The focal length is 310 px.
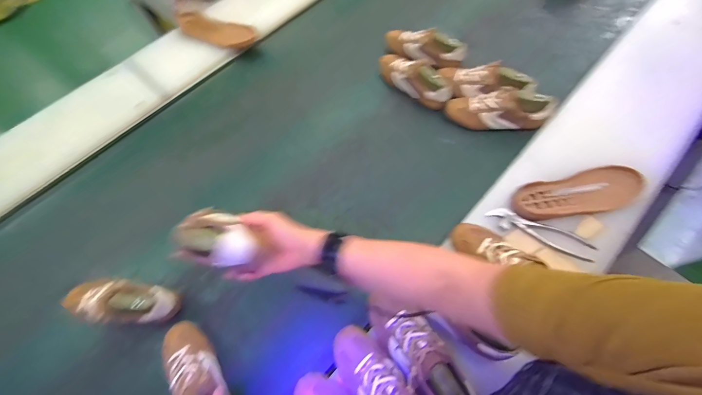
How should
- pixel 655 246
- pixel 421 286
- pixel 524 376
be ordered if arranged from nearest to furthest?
1. pixel 524 376
2. pixel 421 286
3. pixel 655 246

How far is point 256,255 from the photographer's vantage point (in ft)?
1.39

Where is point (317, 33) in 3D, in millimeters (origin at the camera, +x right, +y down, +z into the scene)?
(-120, -590, 1101)

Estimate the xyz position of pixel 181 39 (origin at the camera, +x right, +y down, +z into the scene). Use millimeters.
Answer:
(-551, -515, 995)

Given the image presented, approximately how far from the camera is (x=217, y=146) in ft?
2.90

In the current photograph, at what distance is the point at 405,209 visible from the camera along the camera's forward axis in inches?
31.54

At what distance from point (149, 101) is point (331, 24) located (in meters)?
0.66

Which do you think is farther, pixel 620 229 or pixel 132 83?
pixel 132 83

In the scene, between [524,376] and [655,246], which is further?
[655,246]

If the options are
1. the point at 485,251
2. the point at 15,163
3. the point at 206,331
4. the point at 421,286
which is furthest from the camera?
the point at 15,163

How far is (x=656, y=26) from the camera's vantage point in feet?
2.91

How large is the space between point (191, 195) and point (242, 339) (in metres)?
0.44

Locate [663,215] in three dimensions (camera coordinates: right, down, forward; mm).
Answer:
(728, 43, 714)

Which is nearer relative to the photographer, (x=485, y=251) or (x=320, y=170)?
(x=485, y=251)

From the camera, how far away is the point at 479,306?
35.1cm

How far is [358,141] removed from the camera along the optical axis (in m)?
0.84

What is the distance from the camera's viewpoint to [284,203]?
79.0 cm

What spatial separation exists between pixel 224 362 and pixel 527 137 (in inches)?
33.62

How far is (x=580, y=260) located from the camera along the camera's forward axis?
0.57 metres

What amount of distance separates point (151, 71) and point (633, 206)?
4.204 ft

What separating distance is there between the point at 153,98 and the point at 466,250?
93.7cm

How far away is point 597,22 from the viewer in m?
0.93

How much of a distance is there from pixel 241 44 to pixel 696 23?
1.30 metres
